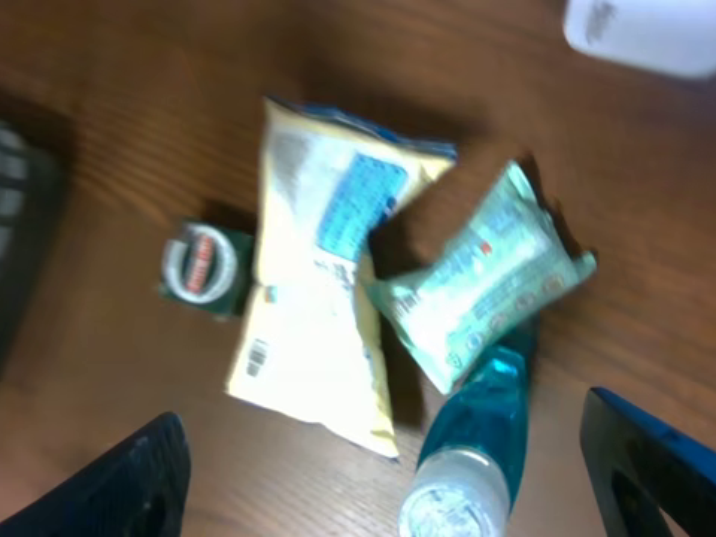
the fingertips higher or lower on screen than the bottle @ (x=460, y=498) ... Higher.
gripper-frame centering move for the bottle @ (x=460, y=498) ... Right 2.7cm, down 5.1cm.
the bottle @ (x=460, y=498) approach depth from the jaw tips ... 3.0cm.
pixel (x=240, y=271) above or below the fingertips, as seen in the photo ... Above.
